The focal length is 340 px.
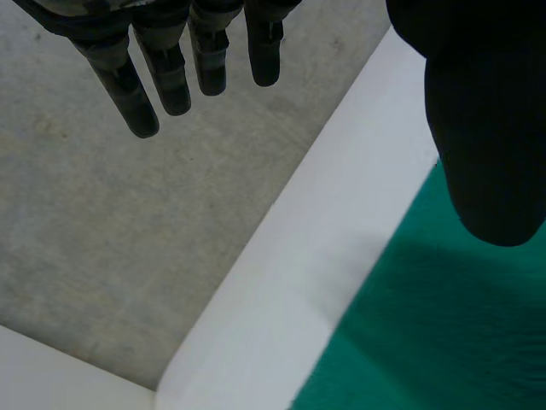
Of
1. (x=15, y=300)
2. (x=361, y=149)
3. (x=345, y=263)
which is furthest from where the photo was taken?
(x=15, y=300)

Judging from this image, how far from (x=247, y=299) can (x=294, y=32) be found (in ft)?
1.699

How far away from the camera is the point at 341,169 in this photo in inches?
19.08

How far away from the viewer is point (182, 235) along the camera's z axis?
636mm

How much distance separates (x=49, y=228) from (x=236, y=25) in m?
0.497

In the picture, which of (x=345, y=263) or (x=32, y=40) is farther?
(x=32, y=40)

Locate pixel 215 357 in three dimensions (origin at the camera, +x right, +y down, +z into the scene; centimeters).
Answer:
(-8.4, 21.4, 47.7)

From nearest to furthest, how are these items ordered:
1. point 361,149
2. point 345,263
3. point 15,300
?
point 345,263, point 361,149, point 15,300

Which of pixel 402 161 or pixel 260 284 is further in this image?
pixel 260 284

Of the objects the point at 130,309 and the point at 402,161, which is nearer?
the point at 402,161

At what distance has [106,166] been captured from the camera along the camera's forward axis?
0.587 m

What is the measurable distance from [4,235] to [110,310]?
0.702 feet

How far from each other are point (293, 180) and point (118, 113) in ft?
1.114

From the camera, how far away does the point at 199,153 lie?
2.071ft

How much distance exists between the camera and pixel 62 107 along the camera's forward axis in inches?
21.98

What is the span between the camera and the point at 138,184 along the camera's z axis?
0.605 metres

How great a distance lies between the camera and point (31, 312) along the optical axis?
0.574 m

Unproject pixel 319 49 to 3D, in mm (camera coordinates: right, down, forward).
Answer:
(93, -322, 680)

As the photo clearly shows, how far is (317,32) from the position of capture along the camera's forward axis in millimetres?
675

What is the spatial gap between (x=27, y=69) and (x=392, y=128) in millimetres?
575

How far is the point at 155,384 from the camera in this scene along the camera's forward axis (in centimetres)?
64.1

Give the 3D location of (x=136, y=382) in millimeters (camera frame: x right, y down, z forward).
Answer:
(-263, 333, 634)

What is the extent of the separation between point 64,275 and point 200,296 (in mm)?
243
